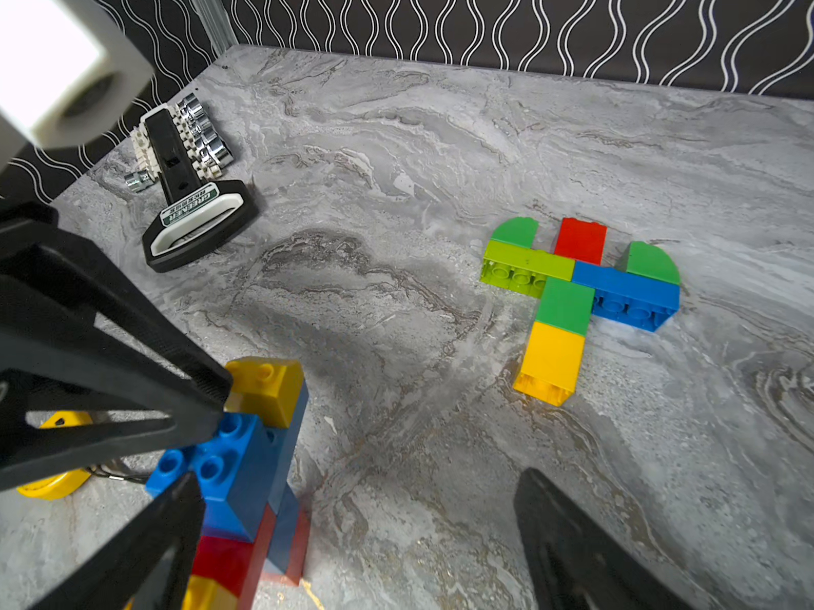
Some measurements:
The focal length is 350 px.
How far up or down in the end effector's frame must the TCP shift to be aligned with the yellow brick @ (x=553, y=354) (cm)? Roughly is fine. 5 down
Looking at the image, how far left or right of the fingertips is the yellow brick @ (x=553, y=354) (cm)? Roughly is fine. 12 to the right
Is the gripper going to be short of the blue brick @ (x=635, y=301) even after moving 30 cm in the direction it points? No
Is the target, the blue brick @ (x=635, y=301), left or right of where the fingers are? right
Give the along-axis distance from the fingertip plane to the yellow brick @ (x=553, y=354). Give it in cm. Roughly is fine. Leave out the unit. 13
